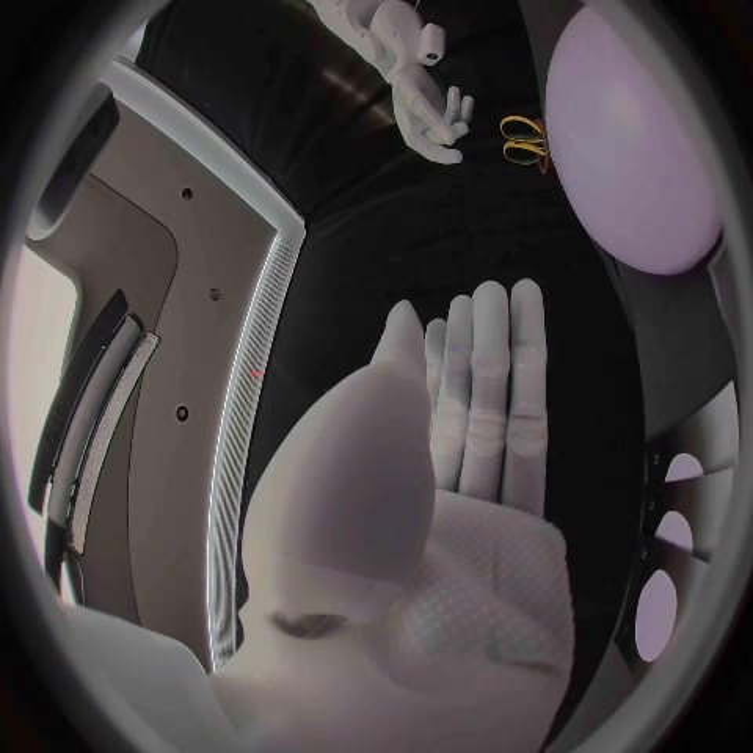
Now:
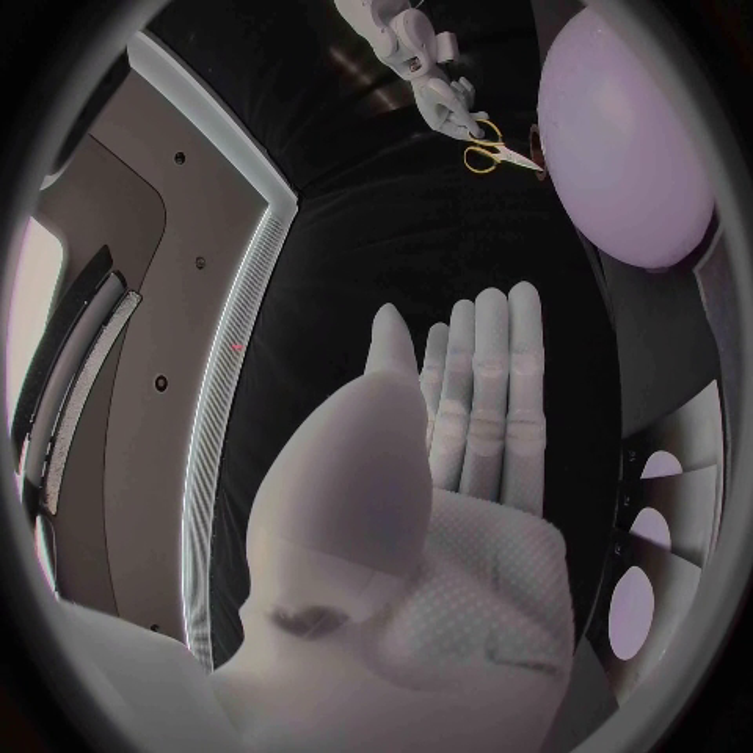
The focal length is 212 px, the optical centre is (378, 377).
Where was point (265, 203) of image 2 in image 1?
[274, 230]
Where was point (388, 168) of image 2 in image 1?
[392, 183]
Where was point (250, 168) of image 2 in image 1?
[256, 197]
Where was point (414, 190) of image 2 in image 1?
[420, 203]
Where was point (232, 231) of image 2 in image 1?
[244, 260]
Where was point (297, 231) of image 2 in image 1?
[307, 254]
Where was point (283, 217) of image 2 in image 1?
[292, 242]
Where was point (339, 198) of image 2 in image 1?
[346, 218]
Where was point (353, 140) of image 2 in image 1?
[355, 159]
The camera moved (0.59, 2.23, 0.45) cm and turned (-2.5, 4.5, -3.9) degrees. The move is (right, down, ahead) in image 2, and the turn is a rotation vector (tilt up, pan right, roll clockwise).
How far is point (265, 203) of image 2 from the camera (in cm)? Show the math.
In image 1: (274, 230)
Lens distortion: too large to triangulate
Depth by eye ≈ 127.4 cm
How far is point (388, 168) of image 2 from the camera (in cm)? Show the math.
In image 1: (392, 183)
Lens distortion: too large to triangulate
Depth by eye ≈ 107.8 cm
